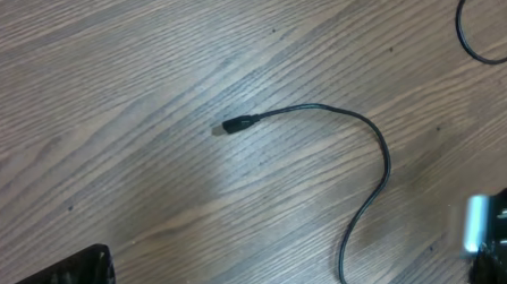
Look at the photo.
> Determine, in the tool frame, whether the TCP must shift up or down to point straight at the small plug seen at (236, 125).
Down
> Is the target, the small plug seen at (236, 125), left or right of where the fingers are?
Left
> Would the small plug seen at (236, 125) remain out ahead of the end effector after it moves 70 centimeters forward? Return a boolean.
False
